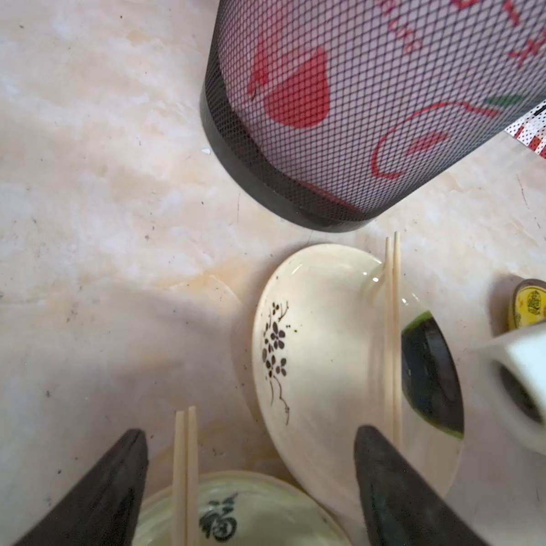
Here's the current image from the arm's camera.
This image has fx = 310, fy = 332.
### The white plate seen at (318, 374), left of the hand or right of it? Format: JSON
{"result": "right"}

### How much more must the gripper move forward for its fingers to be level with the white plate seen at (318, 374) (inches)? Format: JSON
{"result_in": 2.9}

